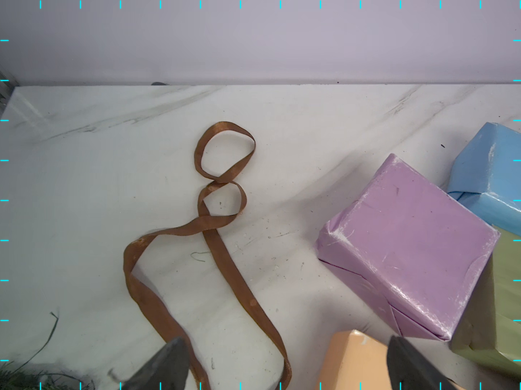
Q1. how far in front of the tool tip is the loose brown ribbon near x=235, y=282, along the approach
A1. 153 millimetres

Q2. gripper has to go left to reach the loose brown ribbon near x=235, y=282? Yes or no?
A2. yes

